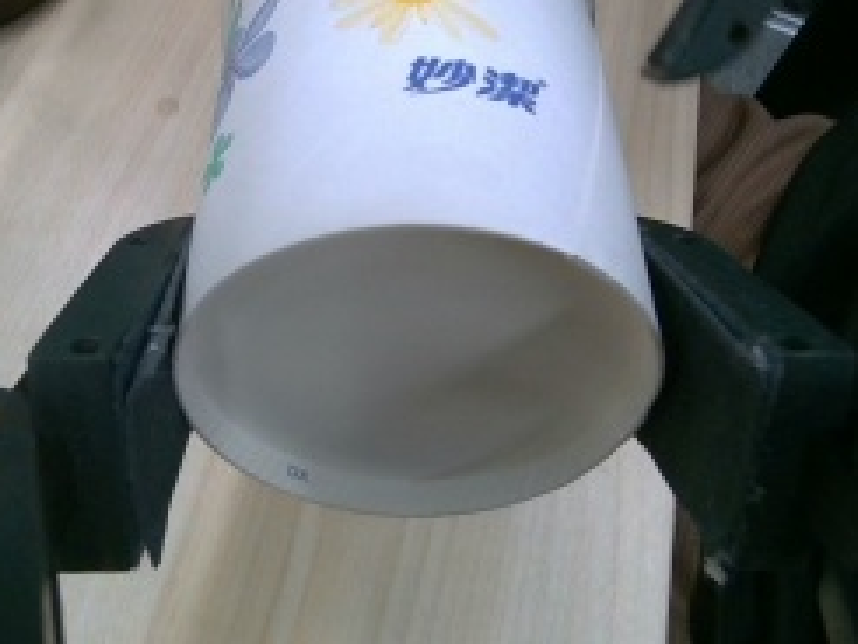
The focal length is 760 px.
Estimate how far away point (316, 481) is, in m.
0.084
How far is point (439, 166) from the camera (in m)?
0.063
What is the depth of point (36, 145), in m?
0.190
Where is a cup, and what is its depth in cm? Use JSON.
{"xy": [418, 369], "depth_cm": 7.2}
